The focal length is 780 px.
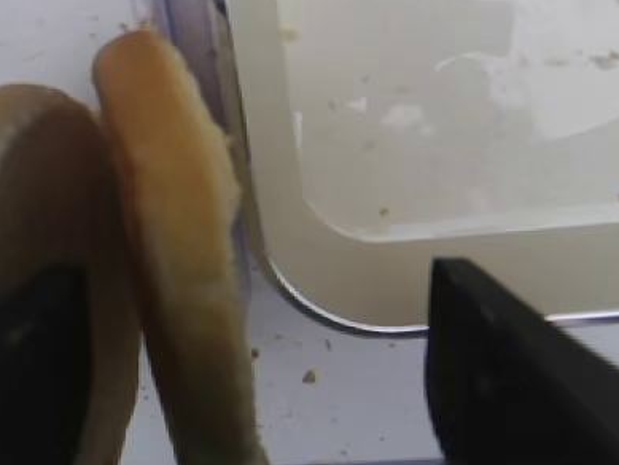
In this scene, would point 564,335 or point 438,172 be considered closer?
point 564,335

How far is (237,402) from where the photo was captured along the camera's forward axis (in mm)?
111

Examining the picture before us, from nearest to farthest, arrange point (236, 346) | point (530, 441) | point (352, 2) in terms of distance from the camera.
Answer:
point (530, 441), point (236, 346), point (352, 2)

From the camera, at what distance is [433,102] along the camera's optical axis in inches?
6.97

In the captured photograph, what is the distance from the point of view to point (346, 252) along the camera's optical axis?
7.44 inches

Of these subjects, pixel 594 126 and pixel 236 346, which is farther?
pixel 594 126

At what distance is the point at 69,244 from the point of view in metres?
0.133

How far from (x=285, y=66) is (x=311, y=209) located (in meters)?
0.036

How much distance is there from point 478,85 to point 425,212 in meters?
0.033

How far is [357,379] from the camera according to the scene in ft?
0.709

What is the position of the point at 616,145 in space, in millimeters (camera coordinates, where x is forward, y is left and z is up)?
(181, -69, 20)

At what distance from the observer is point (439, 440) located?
12.1 cm

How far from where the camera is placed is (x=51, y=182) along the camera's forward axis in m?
0.129

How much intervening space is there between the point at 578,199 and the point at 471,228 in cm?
2.5

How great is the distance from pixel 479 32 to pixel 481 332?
0.297ft

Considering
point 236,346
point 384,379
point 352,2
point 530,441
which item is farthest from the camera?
point 384,379

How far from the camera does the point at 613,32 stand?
0.169m

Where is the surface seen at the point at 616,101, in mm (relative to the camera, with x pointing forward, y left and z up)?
(177, -68, 29)

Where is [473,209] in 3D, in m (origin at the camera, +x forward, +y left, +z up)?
(0.189, -0.039, 0.006)

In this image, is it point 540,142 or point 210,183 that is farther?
point 540,142

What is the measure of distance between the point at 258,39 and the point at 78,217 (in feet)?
0.193

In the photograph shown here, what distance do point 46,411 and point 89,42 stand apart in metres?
0.098

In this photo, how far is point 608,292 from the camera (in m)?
0.177
